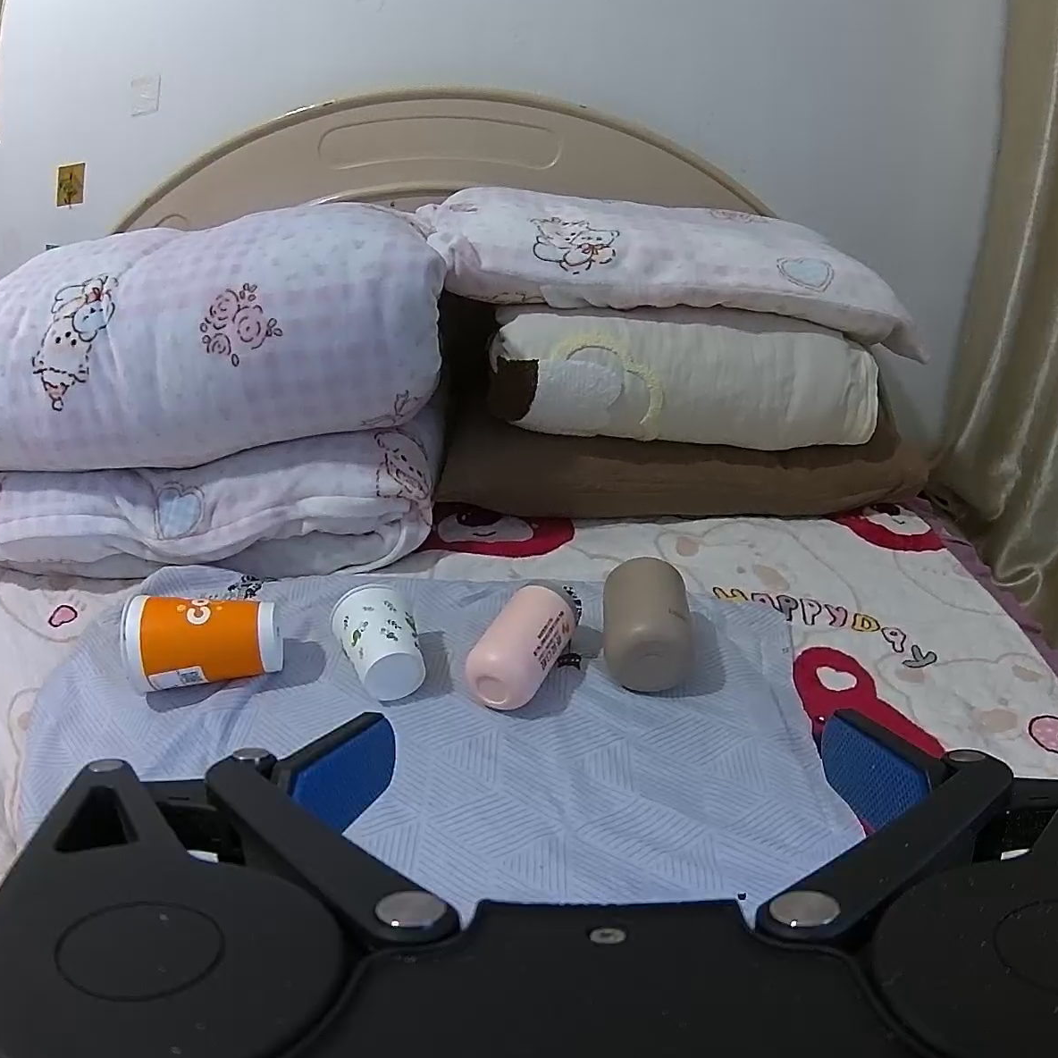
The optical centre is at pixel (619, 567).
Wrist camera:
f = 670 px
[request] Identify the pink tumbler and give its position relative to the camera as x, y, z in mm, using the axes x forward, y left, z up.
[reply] (531, 59, -51)
